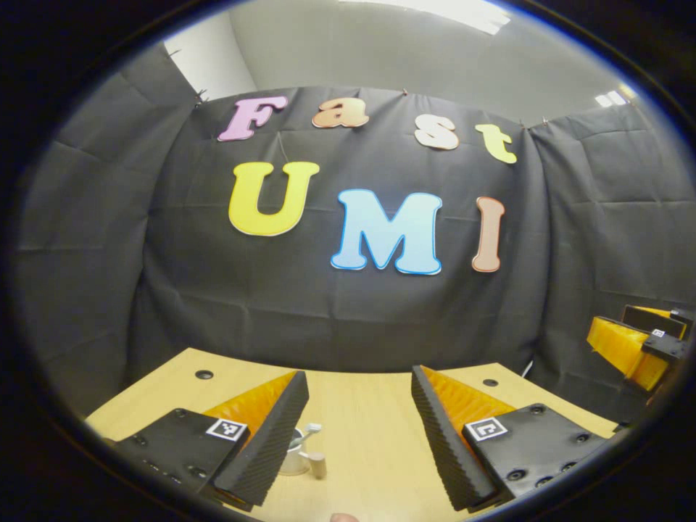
- pixel of the pale wooden desktop: (369, 428)
